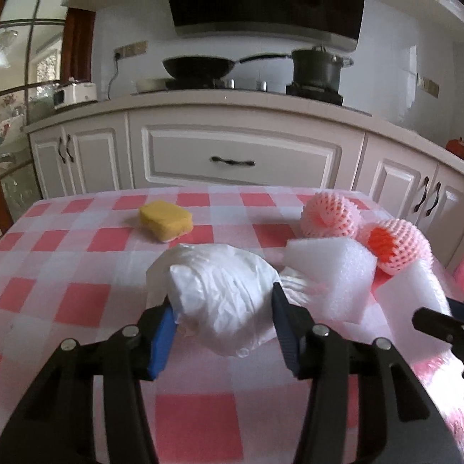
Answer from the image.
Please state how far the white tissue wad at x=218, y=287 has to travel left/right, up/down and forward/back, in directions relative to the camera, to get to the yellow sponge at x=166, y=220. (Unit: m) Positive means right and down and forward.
(-0.069, -0.043, +0.161)
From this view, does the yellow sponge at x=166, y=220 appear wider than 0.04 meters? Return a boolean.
True
